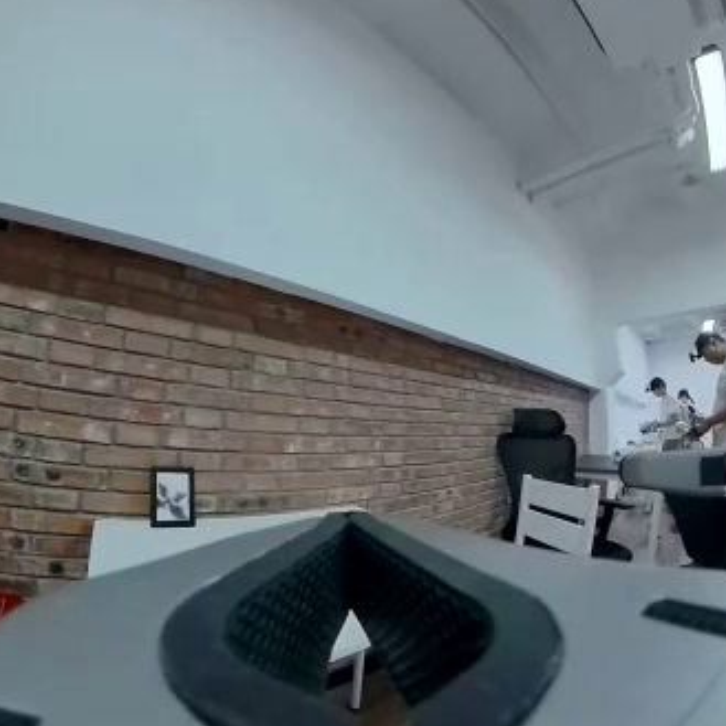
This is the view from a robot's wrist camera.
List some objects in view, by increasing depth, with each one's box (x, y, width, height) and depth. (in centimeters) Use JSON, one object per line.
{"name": "white side table", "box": [86, 505, 285, 206], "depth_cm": 55.0}
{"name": "black picture frame", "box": [150, 468, 46, 59], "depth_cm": 70.8}
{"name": "white chair", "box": [514, 477, 86, 81], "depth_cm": 101.8}
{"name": "black office chair", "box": [497, 408, 136, 152], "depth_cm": 164.7}

